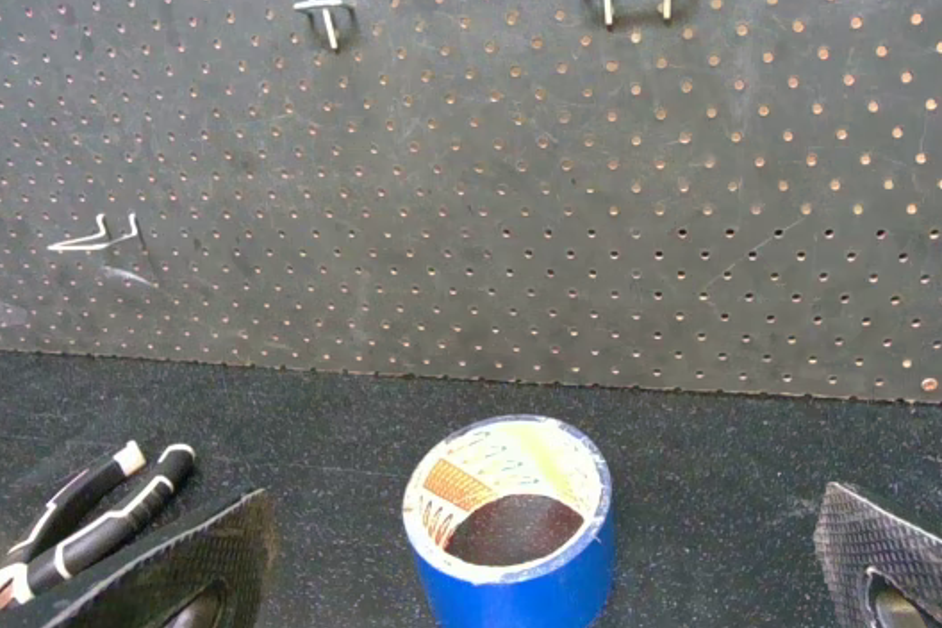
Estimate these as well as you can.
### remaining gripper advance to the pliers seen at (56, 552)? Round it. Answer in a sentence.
The pliers seen at (56, 552) lie ahead of the gripper tips, along the gripper axis, by 12 centimeters.

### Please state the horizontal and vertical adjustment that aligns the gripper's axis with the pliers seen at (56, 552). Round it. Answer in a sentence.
Aligning the claw with the pliers seen at (56, 552) in the end effector's frame takes 25 centimeters to the left and 17 centimeters down.

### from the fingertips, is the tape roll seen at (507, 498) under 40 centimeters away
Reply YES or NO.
YES

